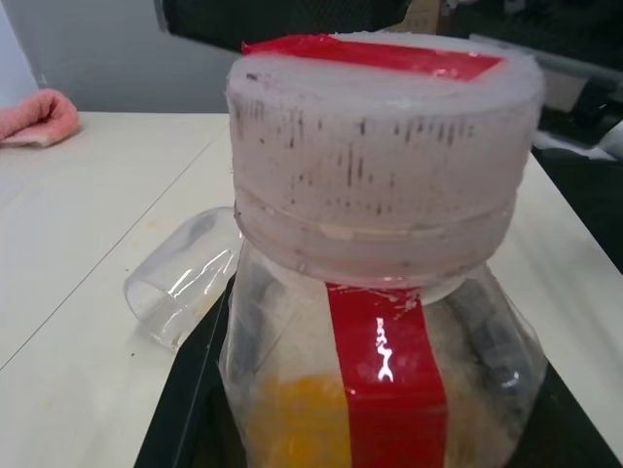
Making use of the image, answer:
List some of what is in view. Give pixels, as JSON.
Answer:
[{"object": "wine glass", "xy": [180, 283]}, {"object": "drink", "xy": [297, 424]}]

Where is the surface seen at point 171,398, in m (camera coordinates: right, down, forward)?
(-0.023, 0.026, 0.062)

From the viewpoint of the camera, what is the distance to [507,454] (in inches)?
2.59

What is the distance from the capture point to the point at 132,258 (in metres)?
0.320

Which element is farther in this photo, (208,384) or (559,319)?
(559,319)

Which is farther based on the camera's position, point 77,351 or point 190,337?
point 77,351

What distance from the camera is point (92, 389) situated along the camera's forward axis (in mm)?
219

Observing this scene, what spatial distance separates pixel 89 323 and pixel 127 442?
0.328 ft

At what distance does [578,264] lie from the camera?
285 mm

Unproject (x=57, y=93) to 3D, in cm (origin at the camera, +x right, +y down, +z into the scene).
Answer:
(-37.1, -21.0, 55.6)

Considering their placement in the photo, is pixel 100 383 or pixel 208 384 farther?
pixel 100 383

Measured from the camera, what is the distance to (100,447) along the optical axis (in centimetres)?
19.2

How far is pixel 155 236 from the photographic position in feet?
1.136

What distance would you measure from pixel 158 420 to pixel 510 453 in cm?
5.9

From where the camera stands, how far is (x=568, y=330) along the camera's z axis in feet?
0.777

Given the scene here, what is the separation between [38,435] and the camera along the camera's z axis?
0.199 meters

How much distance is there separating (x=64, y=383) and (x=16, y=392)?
0.027m

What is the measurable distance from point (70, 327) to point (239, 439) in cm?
24.9
